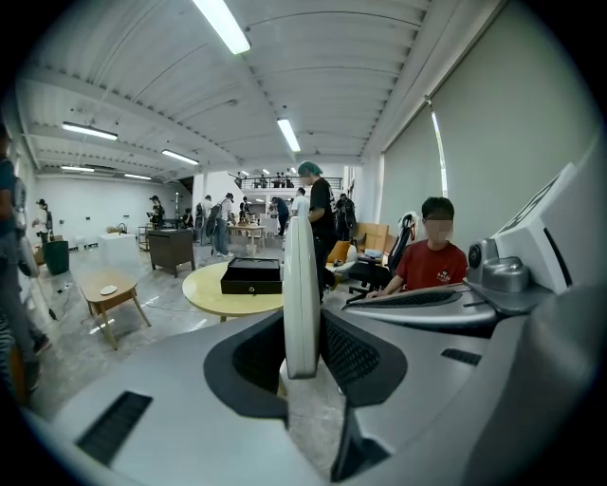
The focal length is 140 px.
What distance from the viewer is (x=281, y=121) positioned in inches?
78.66

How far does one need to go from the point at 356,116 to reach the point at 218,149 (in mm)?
3611

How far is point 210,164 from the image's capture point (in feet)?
14.104

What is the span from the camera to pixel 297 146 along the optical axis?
2916 mm

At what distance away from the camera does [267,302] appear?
0.513m

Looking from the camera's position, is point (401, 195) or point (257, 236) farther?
point (257, 236)

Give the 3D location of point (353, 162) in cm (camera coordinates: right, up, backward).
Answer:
(165.0, 251.6, -403.7)

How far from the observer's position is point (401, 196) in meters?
2.179

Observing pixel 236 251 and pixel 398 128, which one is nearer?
pixel 398 128

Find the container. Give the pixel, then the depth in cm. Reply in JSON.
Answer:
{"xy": [251, 276], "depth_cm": 68.7}

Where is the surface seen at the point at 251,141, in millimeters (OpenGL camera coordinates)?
(-1307, 2682, -3255)

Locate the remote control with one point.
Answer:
[301,276]

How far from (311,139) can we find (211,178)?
389.6 centimetres

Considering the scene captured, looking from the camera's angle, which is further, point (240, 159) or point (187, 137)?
point (240, 159)

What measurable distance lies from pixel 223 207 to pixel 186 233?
1392mm

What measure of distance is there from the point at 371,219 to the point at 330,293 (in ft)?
7.040

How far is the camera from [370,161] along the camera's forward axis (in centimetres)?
325.9

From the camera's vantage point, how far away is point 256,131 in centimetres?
277.3

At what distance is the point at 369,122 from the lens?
2.286 meters
